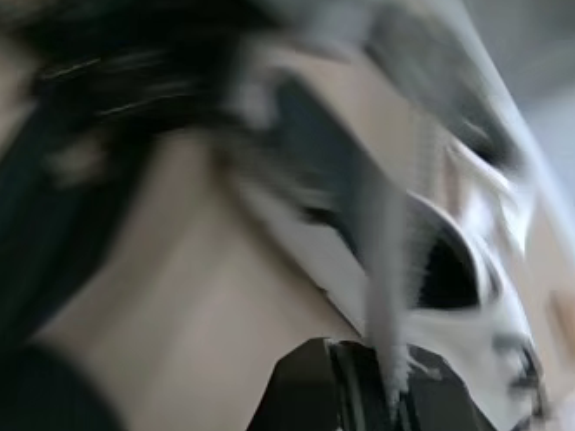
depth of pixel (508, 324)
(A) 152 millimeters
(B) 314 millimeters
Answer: B
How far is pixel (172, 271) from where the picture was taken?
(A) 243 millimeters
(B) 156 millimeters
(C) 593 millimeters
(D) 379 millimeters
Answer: A
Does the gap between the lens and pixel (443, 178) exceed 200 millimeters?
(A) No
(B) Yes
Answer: B
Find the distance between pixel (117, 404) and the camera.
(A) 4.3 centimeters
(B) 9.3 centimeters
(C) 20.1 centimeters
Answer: C
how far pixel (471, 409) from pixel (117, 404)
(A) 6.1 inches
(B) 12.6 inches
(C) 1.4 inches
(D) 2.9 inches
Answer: A
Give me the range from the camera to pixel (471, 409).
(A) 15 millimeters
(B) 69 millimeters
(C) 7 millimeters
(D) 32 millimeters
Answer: B
